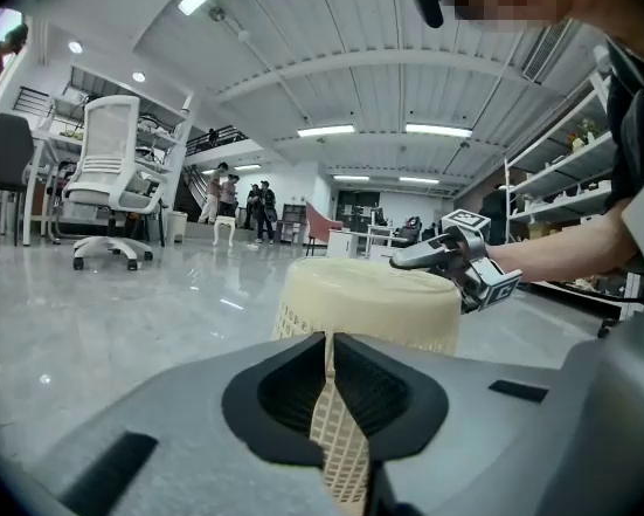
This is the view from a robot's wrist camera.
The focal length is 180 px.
please estimate depth for pixel x=451, y=149
A. 3.13m
B. 5.51m
A

Compute the depth of pixel x=403, y=143 in camera coordinates.
A. 3.37m
B. 1.70m
A

Report the depth difference of pixel x=241, y=151 with respect to pixel x=224, y=260.
A. 4.35m
B. 2.21m
C. 3.10m
D. 1.58m
C

